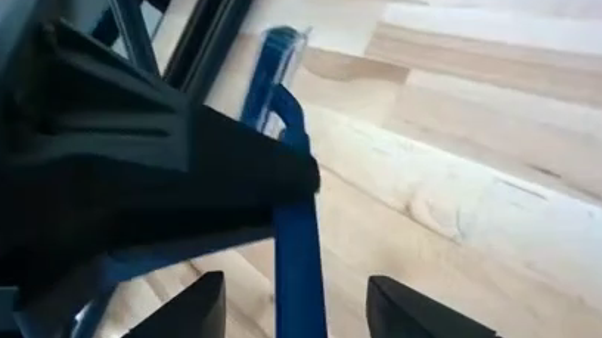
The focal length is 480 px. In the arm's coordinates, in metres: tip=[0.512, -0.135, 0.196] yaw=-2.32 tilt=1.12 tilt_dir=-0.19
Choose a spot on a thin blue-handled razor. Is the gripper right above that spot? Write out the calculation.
Thin blue-handled razor: at (297, 309)
Going straight down, the gripper lands at: (297, 293)
Error right in the image ≈ 0.004 m
Error up in the image ≈ -0.006 m
Image right, in the arm's axes = (cos(yaw), sin(yaw)) = (cos(-2.32), sin(-2.32)) = (-0.681, -0.732)
Image up, in the arm's axes = (-sin(yaw), cos(yaw)) = (0.732, -0.681)
Move = error right × image right + error up × image up = 0.004 × (-0.681, -0.732) + (-0.006) × (0.732, -0.681) = (-0.007, 0.001) m
Target = tip + move = (0.512, -0.135) + (-0.007, 0.001) = (0.505, -0.134) m
Length of the move = √((-0.007)² + 0.001²) = 0.007 m
Lined up (within 0.02 m)? 0.007 < 0.02, so yes
